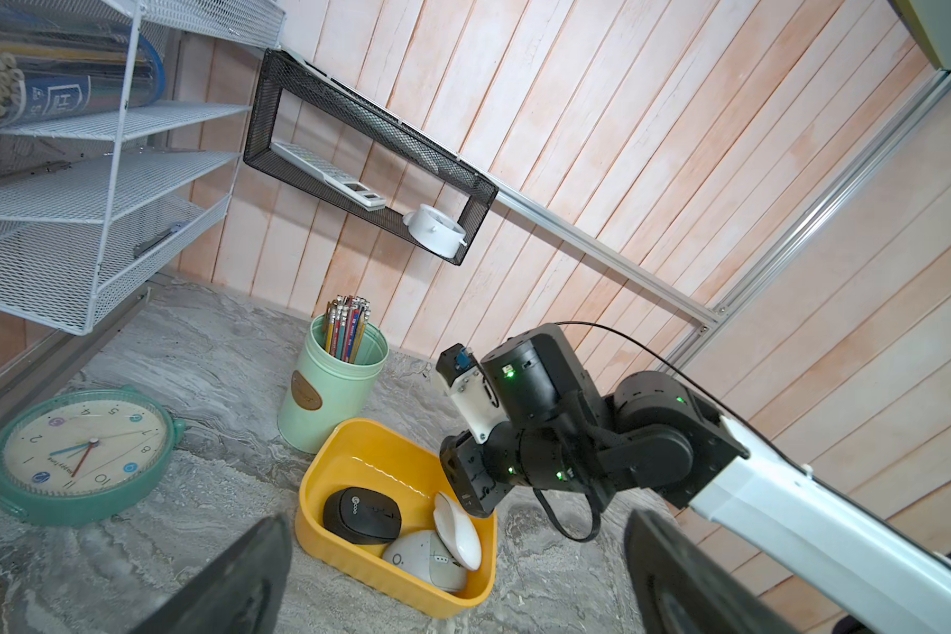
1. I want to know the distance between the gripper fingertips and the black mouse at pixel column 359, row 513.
approximately 37.6 centimeters
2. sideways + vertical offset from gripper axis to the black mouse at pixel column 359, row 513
11.5 centimeters left / 28.5 centimeters down
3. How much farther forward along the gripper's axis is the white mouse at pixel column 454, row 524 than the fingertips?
approximately 22.0 centimeters
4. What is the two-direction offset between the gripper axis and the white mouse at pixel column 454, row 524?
0.4 centimeters left / 31.1 centimeters down
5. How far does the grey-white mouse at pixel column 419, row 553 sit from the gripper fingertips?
approximately 37.2 centimeters
